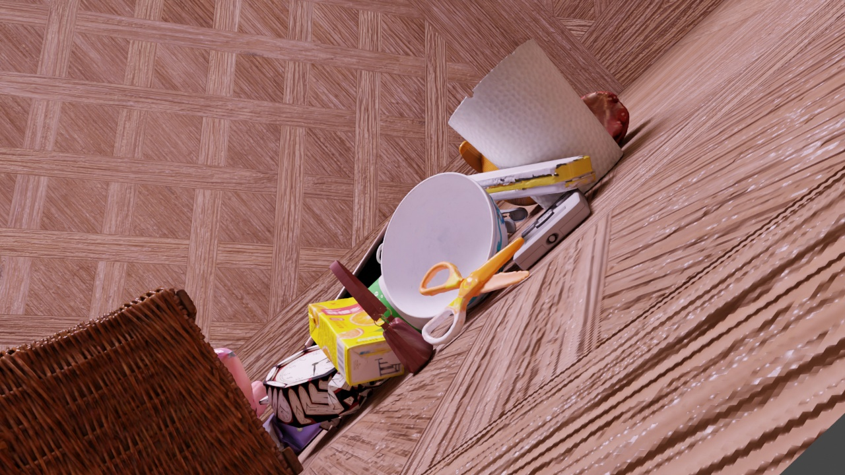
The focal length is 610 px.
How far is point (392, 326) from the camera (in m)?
0.526
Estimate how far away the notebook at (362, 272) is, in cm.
86.0
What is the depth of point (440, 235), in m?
0.566
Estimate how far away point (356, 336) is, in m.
0.598
